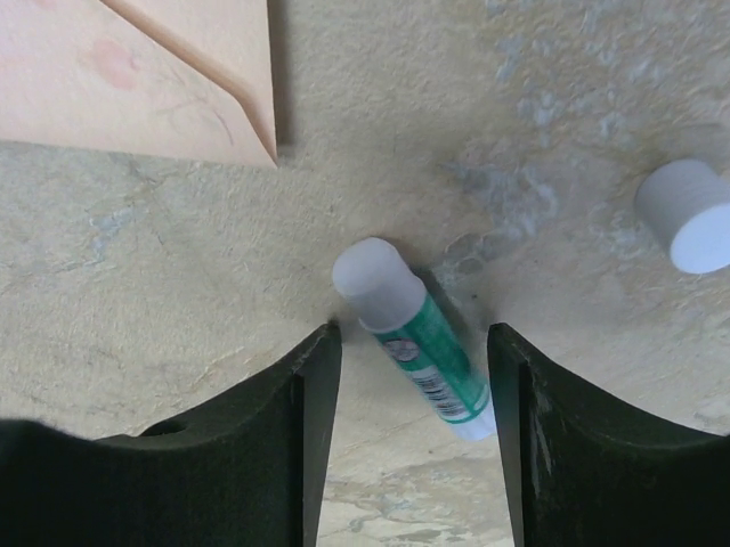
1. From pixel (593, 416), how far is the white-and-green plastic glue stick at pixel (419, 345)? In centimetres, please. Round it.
about 5 centimetres
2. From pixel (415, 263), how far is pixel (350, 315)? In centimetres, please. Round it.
about 3 centimetres
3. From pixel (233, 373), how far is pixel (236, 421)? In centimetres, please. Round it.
about 8 centimetres
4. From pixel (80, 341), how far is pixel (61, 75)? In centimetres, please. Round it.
about 9 centimetres
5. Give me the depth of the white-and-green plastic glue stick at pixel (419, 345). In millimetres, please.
about 130 millimetres
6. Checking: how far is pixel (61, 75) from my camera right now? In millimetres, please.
about 103 millimetres
